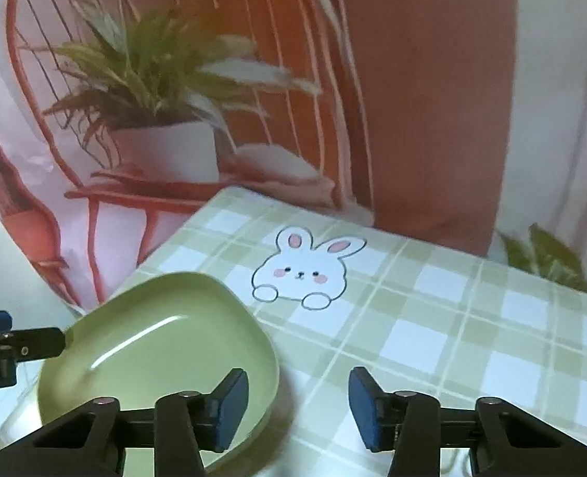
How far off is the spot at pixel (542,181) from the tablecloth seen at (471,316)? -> 11.9 cm
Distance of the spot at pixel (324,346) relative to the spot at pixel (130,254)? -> 41.1 cm
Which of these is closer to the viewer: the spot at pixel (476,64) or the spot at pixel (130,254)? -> The spot at pixel (476,64)
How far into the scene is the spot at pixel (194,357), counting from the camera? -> 24.1 cm
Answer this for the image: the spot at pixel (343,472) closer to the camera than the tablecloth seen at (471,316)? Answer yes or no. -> Yes
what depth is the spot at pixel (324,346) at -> 24.0 cm
